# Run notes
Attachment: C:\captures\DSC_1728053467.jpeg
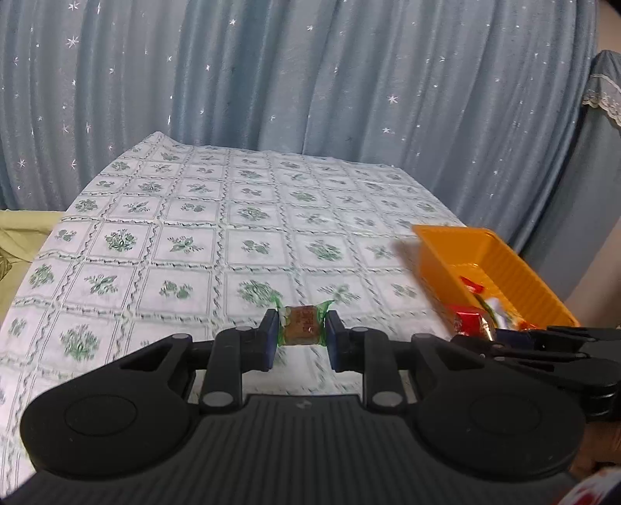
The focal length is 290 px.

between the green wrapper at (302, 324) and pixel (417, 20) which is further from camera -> pixel (417, 20)
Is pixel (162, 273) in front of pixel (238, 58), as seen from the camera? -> Yep.
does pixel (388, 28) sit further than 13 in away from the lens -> Yep.
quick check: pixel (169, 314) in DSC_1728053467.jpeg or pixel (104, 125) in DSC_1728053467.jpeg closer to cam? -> pixel (169, 314) in DSC_1728053467.jpeg
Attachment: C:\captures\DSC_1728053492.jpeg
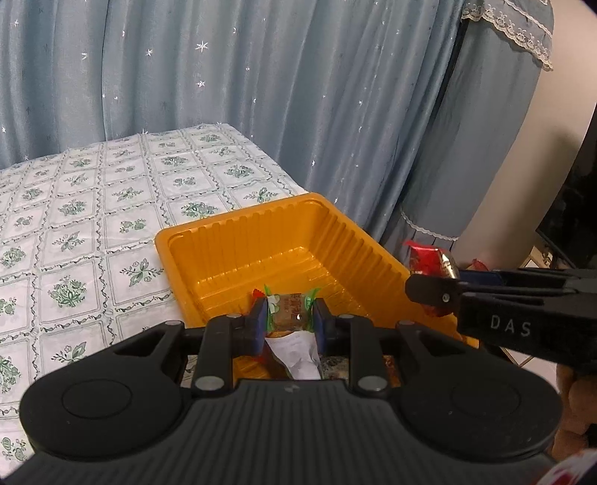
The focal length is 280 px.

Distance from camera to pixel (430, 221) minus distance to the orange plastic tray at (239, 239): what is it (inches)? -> 33.8
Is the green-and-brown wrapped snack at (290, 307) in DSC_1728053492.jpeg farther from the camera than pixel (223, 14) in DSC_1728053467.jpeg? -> Nope.
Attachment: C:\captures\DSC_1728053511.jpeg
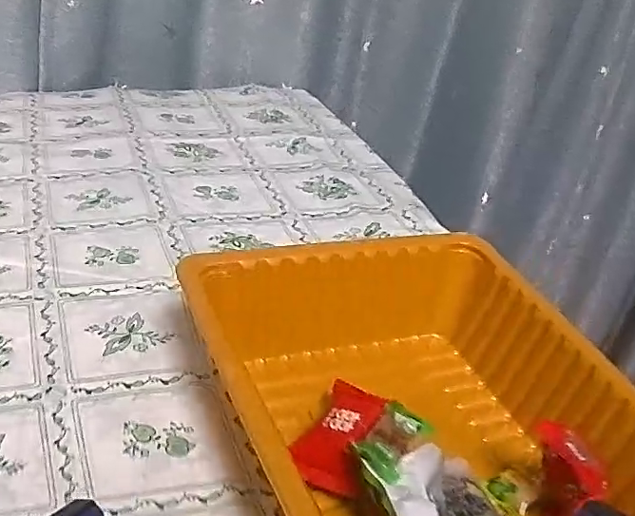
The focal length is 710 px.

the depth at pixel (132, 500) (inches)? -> 12.8
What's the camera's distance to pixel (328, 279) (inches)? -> 17.2
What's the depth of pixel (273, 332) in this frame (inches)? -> 16.9
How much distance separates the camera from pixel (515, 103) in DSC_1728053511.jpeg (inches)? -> 39.2
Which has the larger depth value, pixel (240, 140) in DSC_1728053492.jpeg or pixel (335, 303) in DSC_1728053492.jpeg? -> pixel (240, 140) in DSC_1728053492.jpeg
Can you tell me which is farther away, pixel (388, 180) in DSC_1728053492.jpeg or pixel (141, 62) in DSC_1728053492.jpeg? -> pixel (388, 180) in DSC_1728053492.jpeg
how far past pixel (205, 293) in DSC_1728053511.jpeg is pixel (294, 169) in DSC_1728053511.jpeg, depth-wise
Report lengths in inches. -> 11.4
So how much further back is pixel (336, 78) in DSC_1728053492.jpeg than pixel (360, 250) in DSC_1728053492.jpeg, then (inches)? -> 18.1
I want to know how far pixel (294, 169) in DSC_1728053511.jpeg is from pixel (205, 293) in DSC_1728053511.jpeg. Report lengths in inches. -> 12.2
